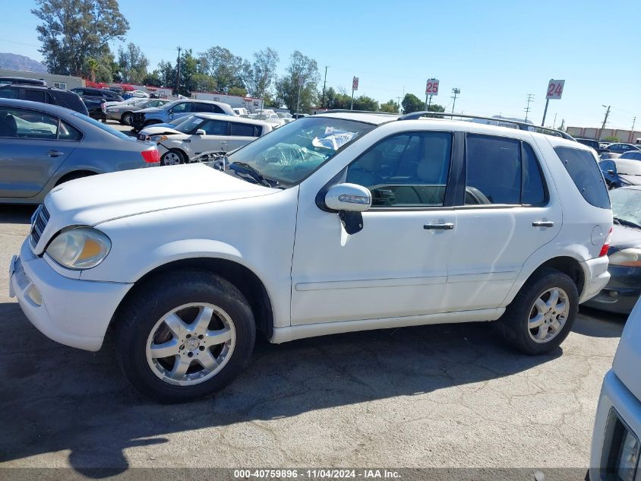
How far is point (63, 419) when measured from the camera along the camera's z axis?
2954 millimetres

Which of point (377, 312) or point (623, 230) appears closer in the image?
point (377, 312)

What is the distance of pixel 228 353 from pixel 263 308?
362 millimetres

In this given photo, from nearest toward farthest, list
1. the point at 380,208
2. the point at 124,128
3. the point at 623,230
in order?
the point at 380,208 → the point at 623,230 → the point at 124,128

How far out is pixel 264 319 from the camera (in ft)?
11.2

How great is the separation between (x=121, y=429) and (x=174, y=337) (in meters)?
0.56

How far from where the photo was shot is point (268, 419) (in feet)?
10.4

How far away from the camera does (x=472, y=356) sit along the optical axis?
4.41 metres

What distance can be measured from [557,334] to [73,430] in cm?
377

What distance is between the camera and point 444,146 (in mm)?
3929

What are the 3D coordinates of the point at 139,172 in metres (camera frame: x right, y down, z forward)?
(-1.35, -0.50, 3.93)

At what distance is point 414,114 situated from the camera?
4.09 metres

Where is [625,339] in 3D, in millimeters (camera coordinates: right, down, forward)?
(1187, 384, 2048)

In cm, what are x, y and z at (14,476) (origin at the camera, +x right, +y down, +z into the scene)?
(-145, 112, 249)

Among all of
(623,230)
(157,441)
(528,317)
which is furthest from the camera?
(623,230)

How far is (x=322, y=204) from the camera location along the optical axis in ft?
10.9

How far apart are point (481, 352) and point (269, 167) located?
7.84 ft

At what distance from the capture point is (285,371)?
148 inches

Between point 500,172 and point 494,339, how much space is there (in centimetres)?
159

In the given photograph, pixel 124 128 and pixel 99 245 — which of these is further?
pixel 124 128

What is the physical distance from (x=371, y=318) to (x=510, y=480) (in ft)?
4.29

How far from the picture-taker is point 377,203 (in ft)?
11.8

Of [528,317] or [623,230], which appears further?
[623,230]
